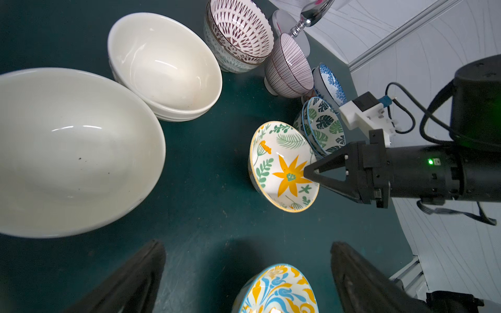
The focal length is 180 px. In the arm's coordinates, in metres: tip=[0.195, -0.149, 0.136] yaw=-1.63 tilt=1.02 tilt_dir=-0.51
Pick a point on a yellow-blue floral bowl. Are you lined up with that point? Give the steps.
Yellow-blue floral bowl: at (279, 290)
Going straight down, the gripper lands at: (181, 242)
Error right in the image ≈ 0.124 m
Error up in the image ≈ -0.055 m
Image right, in the arm's axes = (cos(yaw), sin(yaw)) = (cos(-1.63), sin(-1.63)) = (-0.059, -0.998)
Image up, in the arm's axes = (-sin(yaw), cos(yaw)) = (0.998, -0.059)
Move = error right · image right + error up · image up = 0.124 · (-0.059, -0.998) + (-0.055) · (0.998, -0.059) = (-0.062, -0.121) m
Target = tip + move = (0.195, -0.149) + (-0.062, -0.121) = (0.133, -0.270) m
Distance to move = √((-0.062)² + (-0.121)²) = 0.136 m
Lined up (within 0.02 m)? 0.136 ≥ 0.02, so no
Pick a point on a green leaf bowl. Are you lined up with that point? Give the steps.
Green leaf bowl: at (322, 127)
Going straight down, the gripper lands at: (181, 242)
Error right in the image ≈ 0.251 m
Error up in the image ≈ 0.198 m
Image right, in the arm's axes = (cos(yaw), sin(yaw)) = (cos(-1.63), sin(-1.63)) = (-0.059, -0.998)
Image up, in the arm's axes = (-sin(yaw), cos(yaw)) = (0.998, -0.059)
Move = error right · image right + error up · image up = 0.251 · (-0.059, -0.998) + 0.198 · (0.998, -0.059) = (0.183, -0.262) m
Target = tip + move = (0.195, -0.149) + (0.183, -0.262) = (0.378, -0.411) m
Distance to move = √(0.183² + (-0.262)²) = 0.320 m
Lined up (within 0.02 m)? 0.320 ≥ 0.02, so no
